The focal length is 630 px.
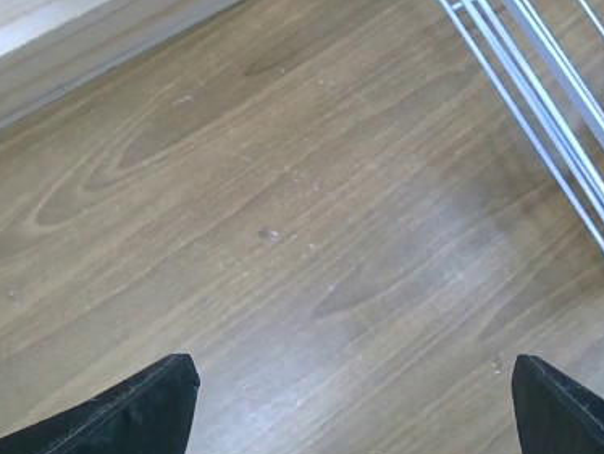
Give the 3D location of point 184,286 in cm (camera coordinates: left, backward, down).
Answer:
(6.7, -37.6, 3.5)

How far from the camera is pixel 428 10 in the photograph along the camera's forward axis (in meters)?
0.411

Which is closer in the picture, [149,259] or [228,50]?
[149,259]

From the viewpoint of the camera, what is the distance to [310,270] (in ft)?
1.216

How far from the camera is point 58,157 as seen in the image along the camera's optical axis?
0.407 m

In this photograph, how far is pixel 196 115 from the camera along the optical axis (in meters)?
0.406

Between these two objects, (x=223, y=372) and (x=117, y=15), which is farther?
(x=117, y=15)

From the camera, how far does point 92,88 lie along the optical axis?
41.8cm

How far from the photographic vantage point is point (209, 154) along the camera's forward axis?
398 mm

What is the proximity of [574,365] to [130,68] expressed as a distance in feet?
1.062

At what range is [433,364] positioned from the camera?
347mm

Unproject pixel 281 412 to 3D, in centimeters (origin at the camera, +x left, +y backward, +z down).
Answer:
(1.1, -34.9, 10.4)

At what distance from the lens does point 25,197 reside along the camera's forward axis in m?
0.402

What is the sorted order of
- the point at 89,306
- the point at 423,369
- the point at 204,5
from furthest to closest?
the point at 204,5 → the point at 89,306 → the point at 423,369

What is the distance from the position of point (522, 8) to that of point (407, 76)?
0.118 meters

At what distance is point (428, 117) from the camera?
390 mm

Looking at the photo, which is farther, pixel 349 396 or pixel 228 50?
pixel 228 50

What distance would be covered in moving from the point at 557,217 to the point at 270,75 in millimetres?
197

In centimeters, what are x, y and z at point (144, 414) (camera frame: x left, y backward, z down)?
(2.9, -12.0, 3.5)

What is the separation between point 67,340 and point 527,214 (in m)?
0.277

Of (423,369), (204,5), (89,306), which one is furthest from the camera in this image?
(204,5)

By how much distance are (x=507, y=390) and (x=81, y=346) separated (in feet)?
0.800

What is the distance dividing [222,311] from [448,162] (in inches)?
6.32
